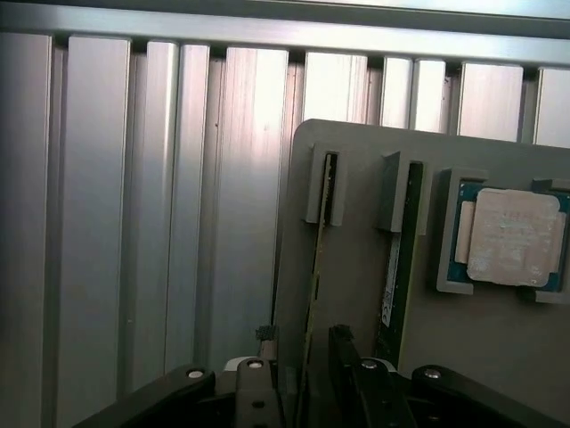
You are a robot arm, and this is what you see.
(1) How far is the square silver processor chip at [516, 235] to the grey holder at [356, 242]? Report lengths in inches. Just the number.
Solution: 2.8
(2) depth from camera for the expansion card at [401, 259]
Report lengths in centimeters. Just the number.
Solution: 15.5
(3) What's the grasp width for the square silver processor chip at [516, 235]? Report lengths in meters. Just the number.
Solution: 0.043
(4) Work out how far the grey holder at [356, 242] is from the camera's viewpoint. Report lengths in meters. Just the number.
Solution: 0.172
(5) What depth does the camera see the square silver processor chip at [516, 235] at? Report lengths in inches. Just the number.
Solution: 6.2
